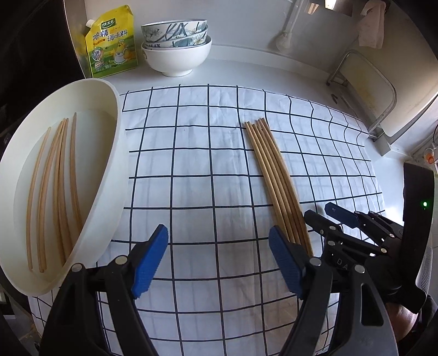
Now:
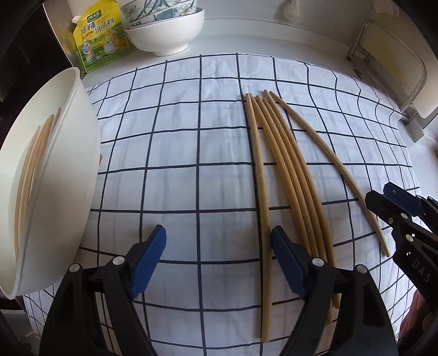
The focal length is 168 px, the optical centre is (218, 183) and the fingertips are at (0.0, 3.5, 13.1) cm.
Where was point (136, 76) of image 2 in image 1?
[152, 95]
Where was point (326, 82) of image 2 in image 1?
[304, 112]
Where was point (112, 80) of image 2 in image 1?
[128, 95]
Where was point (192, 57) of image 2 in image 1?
[201, 86]
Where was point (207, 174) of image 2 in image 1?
[218, 182]
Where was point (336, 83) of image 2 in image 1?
[312, 112]
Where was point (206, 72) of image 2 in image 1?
[212, 100]
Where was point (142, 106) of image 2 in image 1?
[161, 124]
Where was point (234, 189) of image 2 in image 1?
[237, 193]
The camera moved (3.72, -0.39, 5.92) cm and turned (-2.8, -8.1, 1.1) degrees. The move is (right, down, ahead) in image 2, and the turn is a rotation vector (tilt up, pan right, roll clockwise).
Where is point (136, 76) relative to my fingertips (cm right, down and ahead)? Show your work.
In image 1: (152, 95)
Lens distortion: too large to triangulate
Depth by eye ≈ 17.8 cm
Right of the camera ≈ -11.5 cm
Down from the camera ≈ -15.0 cm
From the fingertips = (right, down, depth) - fingertips = (-11.5, -15.0, 17.8) - (0.0, 3.5, 13.1) = (-11.5, -18.5, 4.7) cm
Would the fingertips close on that exact spot? no
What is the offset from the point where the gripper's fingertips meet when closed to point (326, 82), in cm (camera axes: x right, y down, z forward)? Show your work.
In image 1: (304, 112)
Lens distortion: too large to triangulate
Depth by eye ≈ 16.6 cm
Right of the camera ≈ 15.0 cm
Down from the camera ≈ -14.1 cm
From the fingertips = (right, down, depth) - fingertips = (15.0, -14.1, 16.6) - (0.0, 3.5, 13.1) = (15.0, -17.6, 3.5) cm
Would the fingertips close on that exact spot? no
